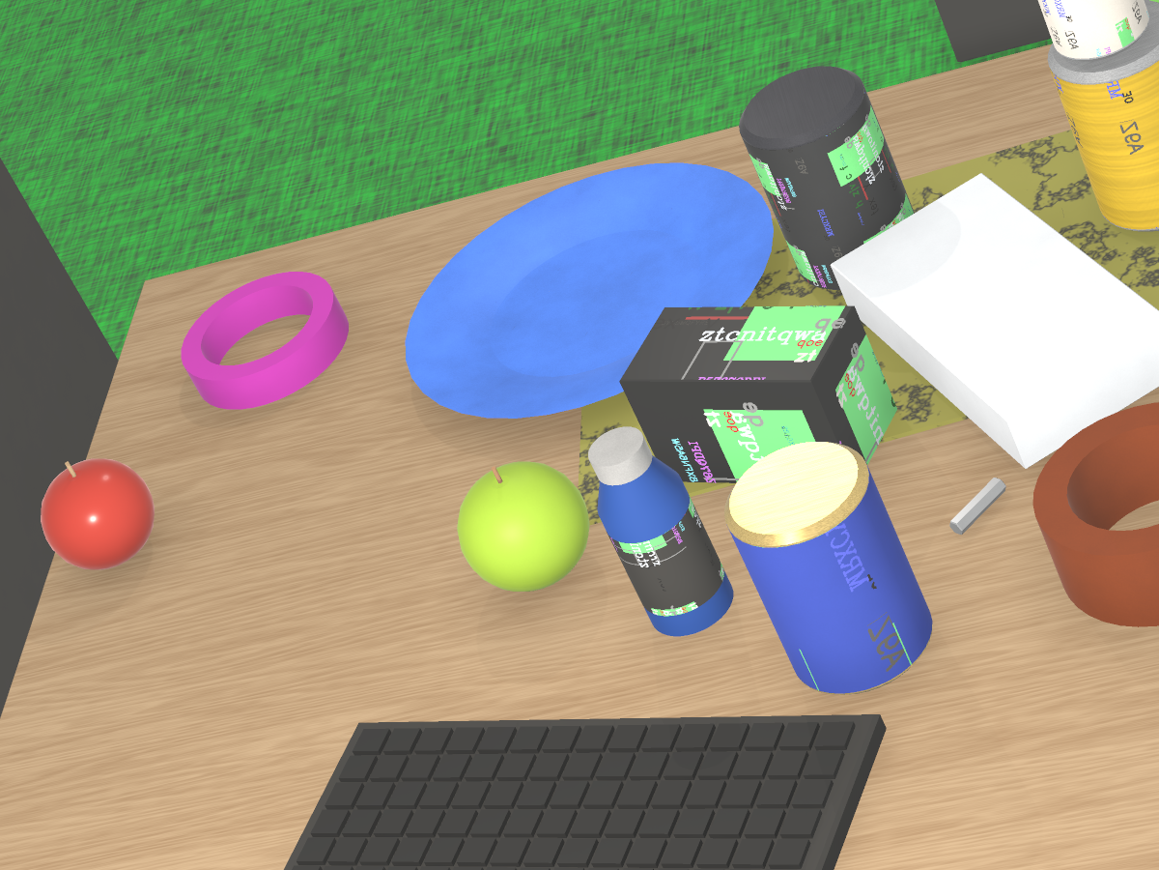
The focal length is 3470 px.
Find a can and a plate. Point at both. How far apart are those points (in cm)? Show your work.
Can: pixel (823, 166), depth: about 192.5 cm
Plate: pixel (582, 287), depth: about 207.9 cm
Offset across the image: about 14.6 cm
Depth offset = 207.9 - 192.5 = 15.4 cm
Straight-line distance = sqrt(offset across the image^2 + depth offset^2) = sqrt(14.6^2 + 15.4^2) = 21.2 cm
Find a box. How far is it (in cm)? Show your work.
Location: (1004, 318)
Edges: (937, 389), (1069, 242)
Apparent size = sqrt((1069 - 937)^2 + (389 - 242)^2) = 198 px
Actual size: about 10.9 cm
Depth = focal length * actual size / apparent size = 3470 * 10.9 / 198 = 191.0 cm
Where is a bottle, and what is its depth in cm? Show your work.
Location: (658, 536)
Edges: (608, 431), (703, 628)
Apparent size = sqrt((703 - 608)^2 + (628 - 431)^2) = 219 px
Actual size: about 11.9 cm
Depth = focal length * actual size / apparent size = 3470 * 11.9 / 219 = 188.6 cm
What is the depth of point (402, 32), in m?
3.949
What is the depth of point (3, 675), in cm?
210.5
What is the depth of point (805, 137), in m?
1.916
